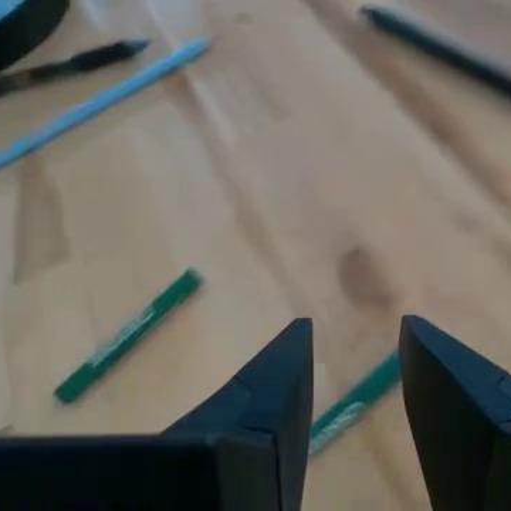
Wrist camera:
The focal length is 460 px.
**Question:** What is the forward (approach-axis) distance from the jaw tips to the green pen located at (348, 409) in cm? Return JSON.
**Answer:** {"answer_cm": 3.6}

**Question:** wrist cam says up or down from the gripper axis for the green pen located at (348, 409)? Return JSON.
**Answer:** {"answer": "down"}

